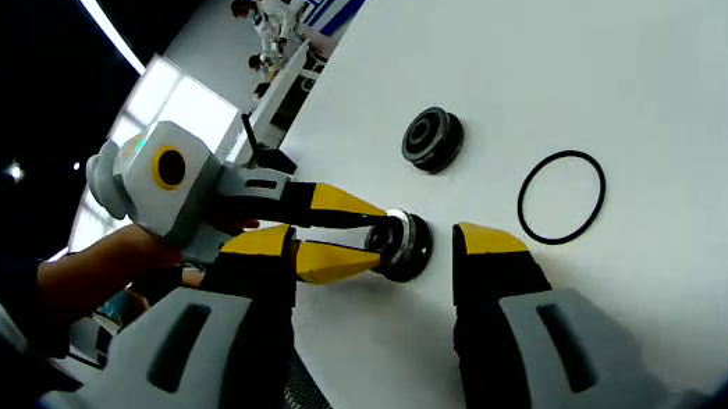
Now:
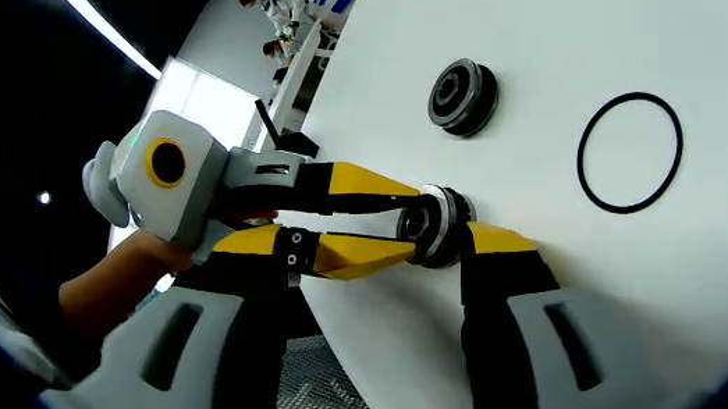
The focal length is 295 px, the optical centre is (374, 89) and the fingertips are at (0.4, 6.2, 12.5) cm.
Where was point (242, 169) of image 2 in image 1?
[234, 180]
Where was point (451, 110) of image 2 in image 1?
[421, 149]
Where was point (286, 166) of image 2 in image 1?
[273, 182]
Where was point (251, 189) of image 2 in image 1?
[241, 199]
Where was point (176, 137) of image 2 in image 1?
[179, 146]
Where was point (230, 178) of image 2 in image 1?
[222, 187]
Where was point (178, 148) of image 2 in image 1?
[181, 156]
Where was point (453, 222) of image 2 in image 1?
[412, 240]
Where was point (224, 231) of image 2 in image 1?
[215, 233]
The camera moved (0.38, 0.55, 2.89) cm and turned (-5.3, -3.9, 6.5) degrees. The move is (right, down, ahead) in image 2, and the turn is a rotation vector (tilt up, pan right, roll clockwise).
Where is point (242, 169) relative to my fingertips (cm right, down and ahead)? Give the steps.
Same point in image 1: (234, 180)
Lens distortion: too large to triangulate
Estimated depth ≈ 16.8 cm
Right of the camera ≈ -8.3 cm
Down from the camera ≈ 5.0 cm
Offset = (right, down, depth) − fingertips = (-8.3, 5.0, 16.8) − (0.4, 6.2, 12.5) = (-8.7, -1.2, 4.3) cm
Between the fingers? no
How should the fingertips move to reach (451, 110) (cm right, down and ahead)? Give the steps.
Same point in image 1: (421, 149)
Lens distortion: small
Corrected for the turn = (421, 149) rotated by (5.3, 3.9, -6.5) degrees = (446, 115)
Shift in x = 446 − 451 = -5 px, too small to triangulate
Estimated depth ≈ 15.2 cm
Right of the camera = (x − centre x) × depth ÷ focal length = (451 − 374) × 15.2 ÷ 295 = 4.0 cm
Down from the camera = (y − centre y) × depth ÷ focal length = (110 − 89) × 15.2 ÷ 295 = 1.1 cm
Offset = (right, down, depth) − fingertips = (4.0, 1.1, 15.2) − (0.4, 6.2, 12.5) = (3.6, -5.1, 2.7) cm
Between the fingers? no
